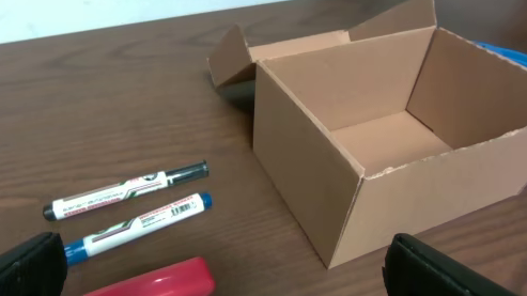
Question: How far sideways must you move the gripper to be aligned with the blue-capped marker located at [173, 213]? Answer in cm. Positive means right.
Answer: -3.8

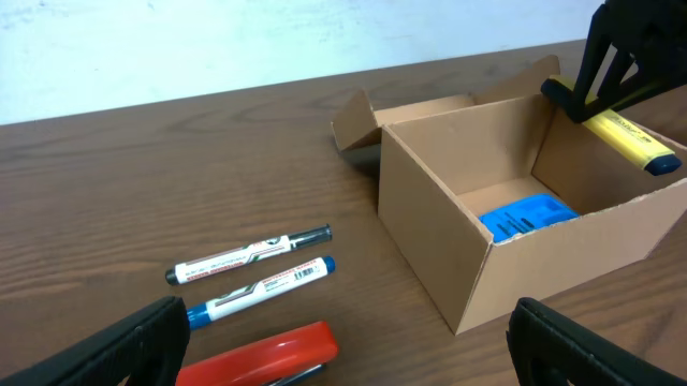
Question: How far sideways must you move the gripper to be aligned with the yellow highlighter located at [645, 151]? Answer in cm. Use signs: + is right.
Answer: 21.2

